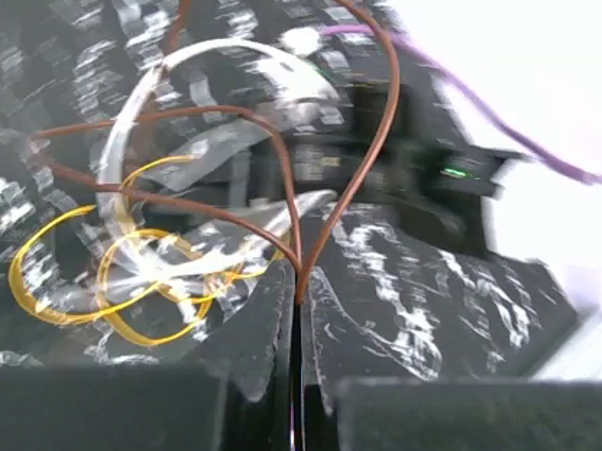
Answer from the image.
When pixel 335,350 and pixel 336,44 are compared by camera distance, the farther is pixel 336,44.
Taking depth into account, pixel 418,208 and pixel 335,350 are 13.2 inches apart.
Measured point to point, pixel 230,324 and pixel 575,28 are 28.3 inches apart.
